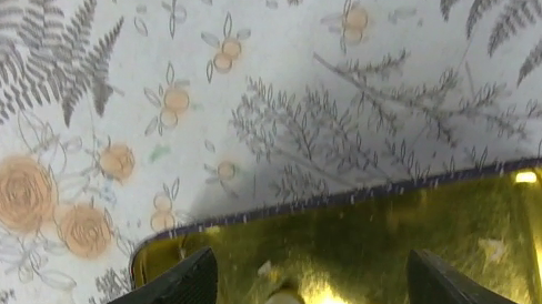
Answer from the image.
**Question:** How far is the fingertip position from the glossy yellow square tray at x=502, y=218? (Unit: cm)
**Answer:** 10.4

